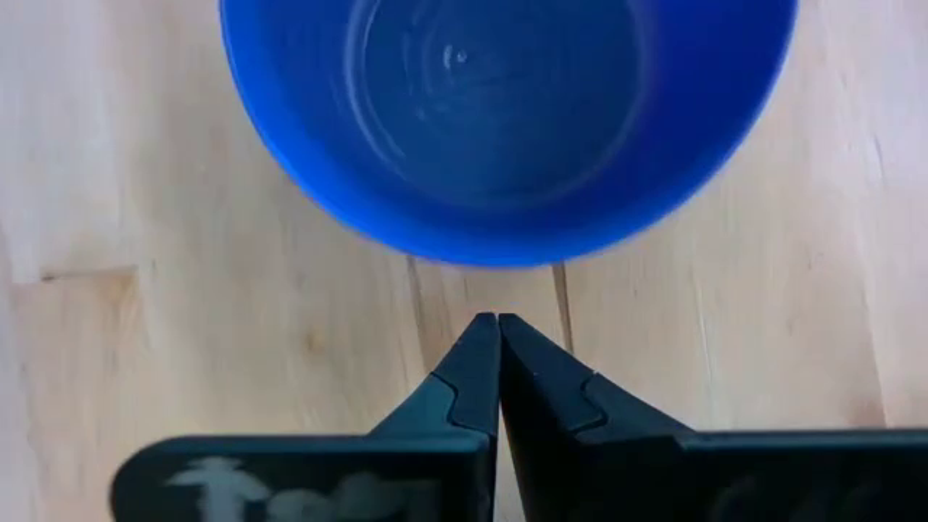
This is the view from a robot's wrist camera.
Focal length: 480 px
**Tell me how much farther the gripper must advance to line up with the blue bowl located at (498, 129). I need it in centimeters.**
Around 5.0 cm to go.

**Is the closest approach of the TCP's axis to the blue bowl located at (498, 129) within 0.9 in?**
No.

